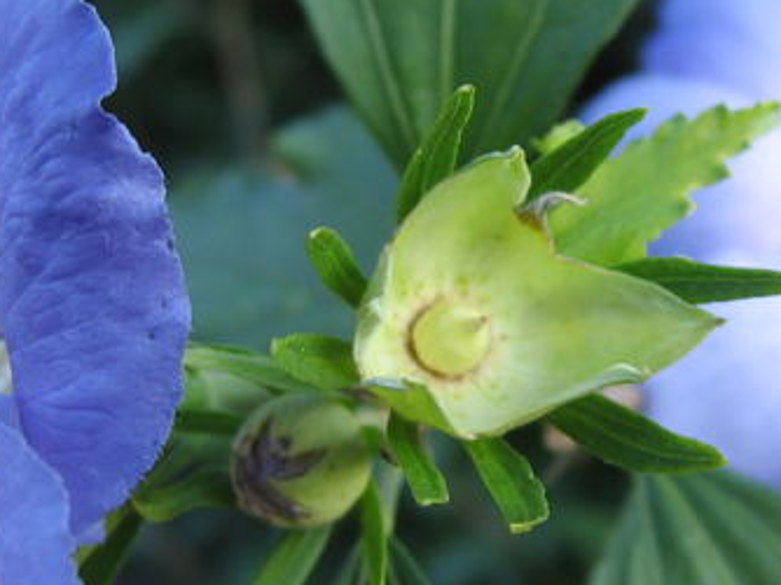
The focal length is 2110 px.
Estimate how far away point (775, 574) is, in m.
0.190
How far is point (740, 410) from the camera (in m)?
0.192
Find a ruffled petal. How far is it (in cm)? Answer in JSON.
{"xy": [38, 150], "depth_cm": 14.1}
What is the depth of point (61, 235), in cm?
14.0
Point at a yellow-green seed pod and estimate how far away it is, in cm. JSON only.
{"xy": [503, 310], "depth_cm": 15.2}
